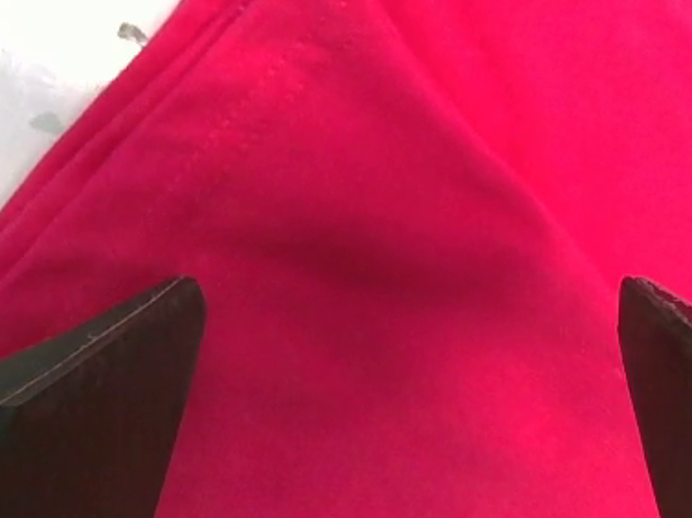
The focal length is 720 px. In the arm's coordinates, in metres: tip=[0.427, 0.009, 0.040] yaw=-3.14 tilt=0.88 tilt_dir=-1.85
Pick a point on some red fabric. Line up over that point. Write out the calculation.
Red fabric: at (579, 8)
Spot straight below the gripper: (375, 274)
Gap right in the image ≈ 0.057 m
Gap up in the image ≈ 0.070 m
Image right, in the arm's axes = (cos(yaw), sin(yaw)) = (cos(-3.14), sin(-3.14)) = (-1.000, -0.002)
Image up, in the arm's axes = (-sin(yaw), cos(yaw)) = (0.002, -1.000)
Move = gap right × image right + gap up × image up = 0.057 × (-1.000, -0.002) + 0.070 × (0.002, -1.000) = (-0.057, -0.070) m
Goal = tip + move = (0.427, 0.009) + (-0.057, -0.070) = (0.370, -0.061) m
Length of the move = √((-0.057)² + (-0.070)²) = 0.090 m
Lined up before moving (within 0.02 m)? 0.090 ≥ 0.02, so no
